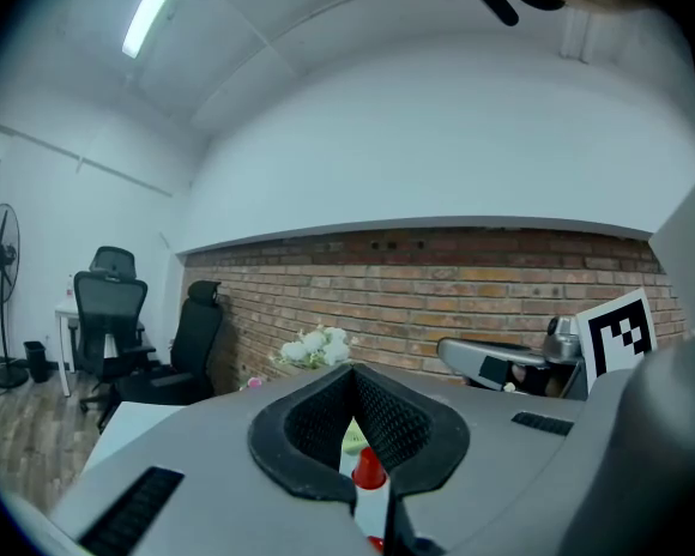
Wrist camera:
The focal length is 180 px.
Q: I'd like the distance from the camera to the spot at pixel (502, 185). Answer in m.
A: Roughly 0.459 metres.
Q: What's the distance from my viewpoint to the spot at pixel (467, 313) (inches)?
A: Roughly 23.2 inches.
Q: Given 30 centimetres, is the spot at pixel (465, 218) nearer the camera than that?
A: No.
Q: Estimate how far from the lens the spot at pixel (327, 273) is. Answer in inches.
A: Roughly 34.3 inches.
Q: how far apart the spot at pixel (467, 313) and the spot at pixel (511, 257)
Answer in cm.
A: Roughly 27.3 centimetres.
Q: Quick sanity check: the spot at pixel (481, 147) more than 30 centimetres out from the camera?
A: Yes.
